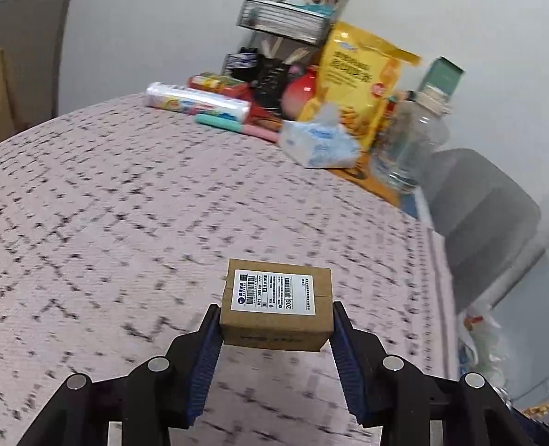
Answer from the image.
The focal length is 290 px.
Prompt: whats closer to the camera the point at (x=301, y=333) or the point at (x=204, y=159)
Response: The point at (x=301, y=333).

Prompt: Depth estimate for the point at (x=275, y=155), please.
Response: 480 millimetres.

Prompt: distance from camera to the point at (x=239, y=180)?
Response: 379 millimetres.

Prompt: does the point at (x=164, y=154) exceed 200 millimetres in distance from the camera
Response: Yes.

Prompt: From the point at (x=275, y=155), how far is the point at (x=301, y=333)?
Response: 407 millimetres.

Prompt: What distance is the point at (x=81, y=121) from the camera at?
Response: 382 millimetres.

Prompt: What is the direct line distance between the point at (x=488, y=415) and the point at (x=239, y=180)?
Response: 364 millimetres.

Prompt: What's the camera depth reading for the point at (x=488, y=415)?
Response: 48 millimetres.

